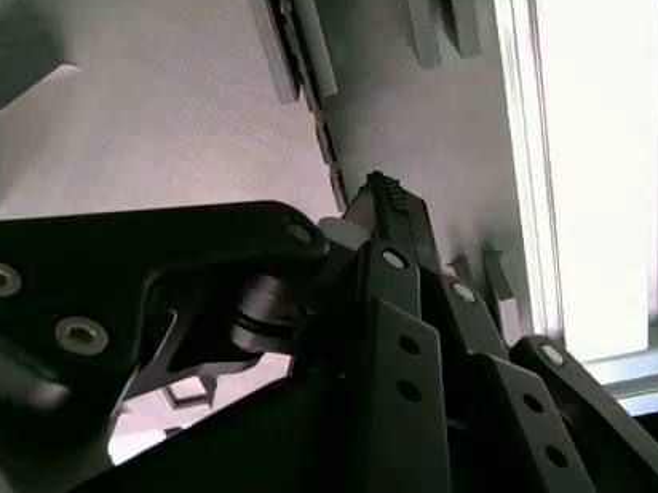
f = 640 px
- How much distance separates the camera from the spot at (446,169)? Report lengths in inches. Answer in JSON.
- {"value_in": 7.7}
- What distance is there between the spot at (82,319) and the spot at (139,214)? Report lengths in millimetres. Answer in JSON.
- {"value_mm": 28}
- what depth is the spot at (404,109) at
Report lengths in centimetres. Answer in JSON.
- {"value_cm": 18.4}
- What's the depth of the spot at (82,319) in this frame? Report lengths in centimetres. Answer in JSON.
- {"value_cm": 7.8}
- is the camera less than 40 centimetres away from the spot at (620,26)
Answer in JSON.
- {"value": true}
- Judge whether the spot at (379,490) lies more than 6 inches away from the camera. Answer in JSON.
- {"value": false}
